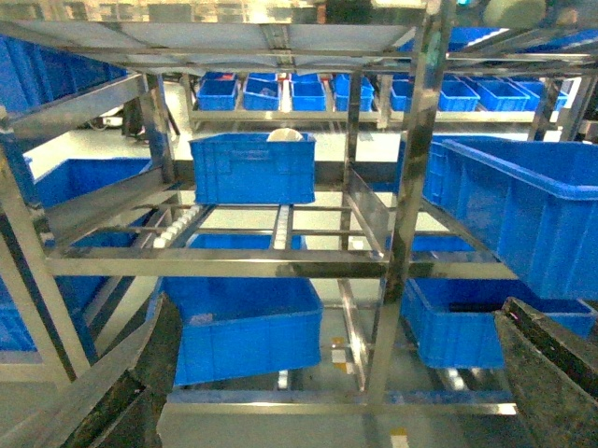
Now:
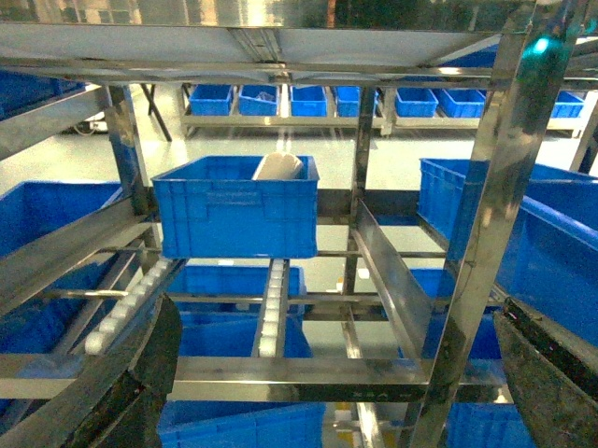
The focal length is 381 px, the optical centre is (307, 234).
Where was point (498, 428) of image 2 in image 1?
[455, 329]
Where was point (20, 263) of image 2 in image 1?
[90, 204]
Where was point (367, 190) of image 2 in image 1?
[357, 162]
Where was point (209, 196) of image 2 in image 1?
[232, 153]
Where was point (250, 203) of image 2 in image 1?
[263, 160]
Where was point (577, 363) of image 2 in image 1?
on the gripper
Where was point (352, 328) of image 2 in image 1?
[346, 280]
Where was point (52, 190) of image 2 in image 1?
[93, 164]
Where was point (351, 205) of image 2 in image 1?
[344, 175]
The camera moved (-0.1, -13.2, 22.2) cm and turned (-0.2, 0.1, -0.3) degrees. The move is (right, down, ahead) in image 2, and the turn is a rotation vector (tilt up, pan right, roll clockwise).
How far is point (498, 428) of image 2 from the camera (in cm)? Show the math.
In image 1: (455, 329)
Lens distortion: small
With the camera's turn undone = (455, 329) rotated by (0.2, -0.1, 0.3) degrees = (454, 328)
Shift in y = 328 - 428 = -100 px
Pixels from centre = 328 - 234 = 94 px
Depth = (focal length * move down - pixels from centre * move ahead) / shift = (381 * (-13.2) - 94 * 22.2) / (-100) = (-5029.2 - 2086.8) / (-100) = -7116 / (-100) = 71.2 cm
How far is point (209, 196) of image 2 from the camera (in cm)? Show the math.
In image 1: (232, 153)
Lens distortion: small
With the camera's turn undone = (232, 153) rotated by (0.2, -0.1, 0.3) degrees = (232, 151)
Shift in y = 151 - 196 = -45 px
Pixels from centre = 151 - 234 = -83 px
Depth = (focal length * move down - pixels from centre * move ahead) / shift = (381 * (-13.2) - (-83) * 22.2) / (-45) = (-5029.2 - (-1842.6)) / (-45) = -3186.6 / (-45) = 70.8 cm
